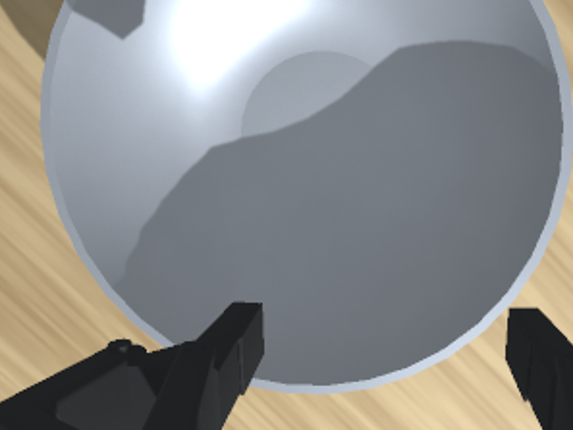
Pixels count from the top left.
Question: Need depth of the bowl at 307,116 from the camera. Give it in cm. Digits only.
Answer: 22.5

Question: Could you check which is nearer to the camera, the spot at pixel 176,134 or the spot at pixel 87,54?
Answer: spot at pixel 87,54

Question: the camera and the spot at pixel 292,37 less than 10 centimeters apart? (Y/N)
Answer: N

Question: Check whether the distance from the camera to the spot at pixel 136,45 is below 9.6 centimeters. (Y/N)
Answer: N

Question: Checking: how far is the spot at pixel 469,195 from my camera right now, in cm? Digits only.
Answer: 20.5

